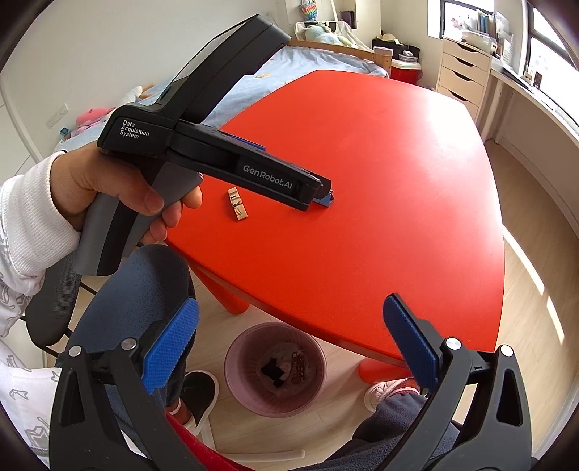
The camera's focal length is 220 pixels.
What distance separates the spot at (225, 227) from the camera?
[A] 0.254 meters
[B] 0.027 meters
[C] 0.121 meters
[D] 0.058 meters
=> A
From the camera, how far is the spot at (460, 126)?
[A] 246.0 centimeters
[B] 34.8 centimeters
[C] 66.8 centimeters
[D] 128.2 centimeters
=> B
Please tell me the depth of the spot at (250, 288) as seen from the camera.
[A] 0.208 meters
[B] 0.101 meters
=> A
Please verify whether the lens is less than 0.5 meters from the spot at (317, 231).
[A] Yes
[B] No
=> A
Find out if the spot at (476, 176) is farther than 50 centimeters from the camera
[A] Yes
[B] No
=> B
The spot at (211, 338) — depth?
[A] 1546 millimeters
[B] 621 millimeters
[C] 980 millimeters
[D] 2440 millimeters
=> B
